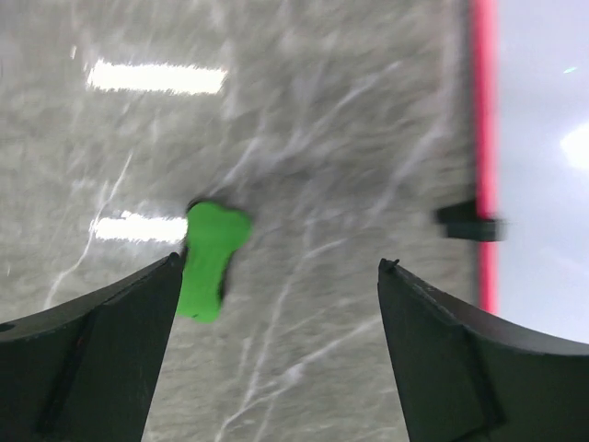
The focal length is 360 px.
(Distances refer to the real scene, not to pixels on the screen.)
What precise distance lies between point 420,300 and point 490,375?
37 millimetres

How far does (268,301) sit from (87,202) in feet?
0.41

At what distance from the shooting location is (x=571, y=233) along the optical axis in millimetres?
190

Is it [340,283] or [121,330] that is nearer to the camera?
[121,330]

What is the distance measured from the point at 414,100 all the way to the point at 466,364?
169 millimetres

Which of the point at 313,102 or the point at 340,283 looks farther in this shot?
the point at 340,283

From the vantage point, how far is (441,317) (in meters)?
0.09

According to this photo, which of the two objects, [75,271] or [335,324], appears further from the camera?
[335,324]

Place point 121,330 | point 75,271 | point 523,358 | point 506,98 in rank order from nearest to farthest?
1. point 523,358
2. point 121,330
3. point 506,98
4. point 75,271

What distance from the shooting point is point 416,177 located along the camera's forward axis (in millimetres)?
223

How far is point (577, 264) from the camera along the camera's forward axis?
0.19m

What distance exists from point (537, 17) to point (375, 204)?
0.393 feet

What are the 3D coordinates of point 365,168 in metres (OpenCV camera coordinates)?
(0.044, -0.033, 0.218)

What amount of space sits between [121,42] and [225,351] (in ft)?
0.65

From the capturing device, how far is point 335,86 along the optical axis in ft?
0.66

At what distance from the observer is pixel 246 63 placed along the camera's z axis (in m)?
0.19

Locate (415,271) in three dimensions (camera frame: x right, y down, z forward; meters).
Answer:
(0.084, 0.033, 0.245)

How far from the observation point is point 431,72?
20.3 cm

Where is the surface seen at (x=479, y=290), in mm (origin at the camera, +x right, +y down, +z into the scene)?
(134, 48, 257)

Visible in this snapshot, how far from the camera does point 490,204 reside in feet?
0.67

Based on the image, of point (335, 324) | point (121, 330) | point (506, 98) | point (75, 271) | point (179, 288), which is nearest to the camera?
point (121, 330)

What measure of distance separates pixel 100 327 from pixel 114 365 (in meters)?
0.01

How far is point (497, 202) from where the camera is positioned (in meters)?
0.20
